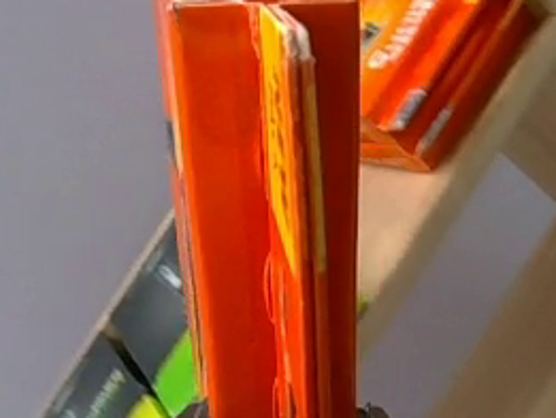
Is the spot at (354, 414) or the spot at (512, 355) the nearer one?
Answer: The spot at (354, 414) is the nearer one.
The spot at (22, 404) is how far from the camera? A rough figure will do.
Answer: I'd say 67 cm.
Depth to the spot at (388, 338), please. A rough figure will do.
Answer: 75 cm, roughly.
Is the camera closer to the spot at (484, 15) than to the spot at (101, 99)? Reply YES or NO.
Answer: YES
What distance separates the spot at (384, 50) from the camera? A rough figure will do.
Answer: Maybe 45 cm.
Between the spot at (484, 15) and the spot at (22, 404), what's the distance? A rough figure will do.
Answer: Somewhere around 47 cm.
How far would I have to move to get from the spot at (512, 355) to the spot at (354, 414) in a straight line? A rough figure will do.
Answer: Looks like 53 cm.
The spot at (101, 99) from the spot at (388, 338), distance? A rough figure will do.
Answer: roughly 32 cm
